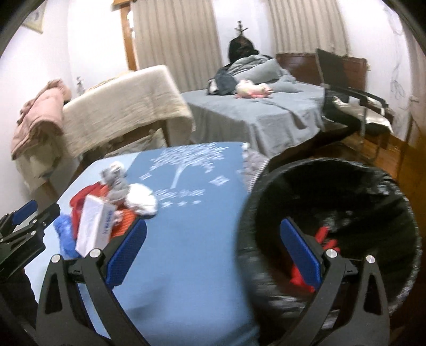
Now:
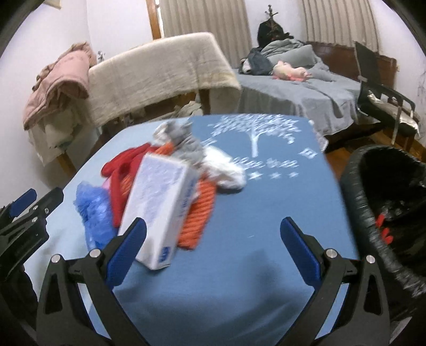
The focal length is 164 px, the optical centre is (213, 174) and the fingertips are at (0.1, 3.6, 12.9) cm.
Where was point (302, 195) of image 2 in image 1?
[198, 219]
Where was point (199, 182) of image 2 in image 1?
[121, 211]
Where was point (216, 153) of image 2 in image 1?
[139, 189]
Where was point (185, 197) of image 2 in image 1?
[106, 221]
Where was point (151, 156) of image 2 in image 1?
[89, 196]
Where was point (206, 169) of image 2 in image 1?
[127, 202]
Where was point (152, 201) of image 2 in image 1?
[89, 224]
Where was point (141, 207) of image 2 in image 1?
[85, 227]
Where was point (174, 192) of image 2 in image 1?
[97, 220]
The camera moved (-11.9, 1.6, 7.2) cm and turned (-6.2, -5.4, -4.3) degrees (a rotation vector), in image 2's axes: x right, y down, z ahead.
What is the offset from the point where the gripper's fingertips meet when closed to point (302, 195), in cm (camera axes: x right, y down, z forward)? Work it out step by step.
In image 1: (198, 219)
Lens distortion: too large to triangulate
Depth ≈ 18.7 cm
Right of the camera ≈ 11.4 cm
Down from the camera ≈ 2.7 cm
Offset = (right, down, depth) - fingertips = (11.4, 2.7, 18.7) - (0.1, 3.6, 12.9) = (11.3, -0.9, 5.8) cm
Between the fingers? no
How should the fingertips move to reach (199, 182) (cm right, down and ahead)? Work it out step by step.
In image 1: (121, 211)
Lens distortion: too large to triangulate
Depth ≈ 20.6 cm
Right of the camera = (x - centre x) · depth / focal length = (199 - 213) · 20.6 / 164 = -1.8 cm
Down from the camera = (y - centre y) · depth / focal length = (182 - 174) · 20.6 / 164 = 1.0 cm
Offset = (right, down, depth) - fingertips = (-1.8, 1.0, 20.6) - (0.1, 3.6, 12.9) = (-1.9, -2.6, 7.7) cm
Between the fingers? no
